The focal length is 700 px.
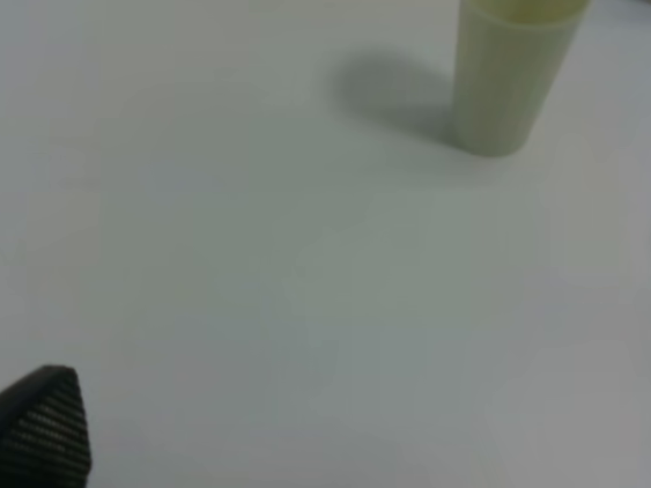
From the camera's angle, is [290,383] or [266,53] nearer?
[290,383]

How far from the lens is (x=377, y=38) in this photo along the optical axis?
548 mm

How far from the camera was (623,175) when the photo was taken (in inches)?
17.97

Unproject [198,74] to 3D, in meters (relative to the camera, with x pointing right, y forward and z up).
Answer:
(-0.095, 0.525, 0.126)

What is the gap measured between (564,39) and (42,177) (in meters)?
0.331

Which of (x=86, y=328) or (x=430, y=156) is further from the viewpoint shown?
(x=430, y=156)

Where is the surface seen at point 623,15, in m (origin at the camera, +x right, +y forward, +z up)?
(0.236, 0.564, 0.181)

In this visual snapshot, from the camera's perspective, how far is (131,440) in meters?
0.346

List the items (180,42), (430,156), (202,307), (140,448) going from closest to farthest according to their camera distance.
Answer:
(140,448) → (202,307) → (430,156) → (180,42)

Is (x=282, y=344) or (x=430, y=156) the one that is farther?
(x=430, y=156)

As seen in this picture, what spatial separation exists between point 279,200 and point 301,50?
0.506ft

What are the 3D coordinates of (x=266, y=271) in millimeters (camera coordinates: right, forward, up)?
(-35, 411, -16)

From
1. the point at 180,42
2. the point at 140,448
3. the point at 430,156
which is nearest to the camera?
the point at 140,448

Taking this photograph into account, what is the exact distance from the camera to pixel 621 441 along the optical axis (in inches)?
13.53

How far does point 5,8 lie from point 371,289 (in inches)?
15.86

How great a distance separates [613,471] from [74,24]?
49.4 cm

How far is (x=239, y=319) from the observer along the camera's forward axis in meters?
0.390

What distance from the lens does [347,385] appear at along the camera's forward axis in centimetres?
36.3

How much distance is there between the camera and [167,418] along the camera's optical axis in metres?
0.353

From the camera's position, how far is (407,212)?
439 mm

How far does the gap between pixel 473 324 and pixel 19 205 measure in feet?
0.948

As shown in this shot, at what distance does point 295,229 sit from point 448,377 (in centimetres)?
13.1

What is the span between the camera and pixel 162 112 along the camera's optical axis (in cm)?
50.0
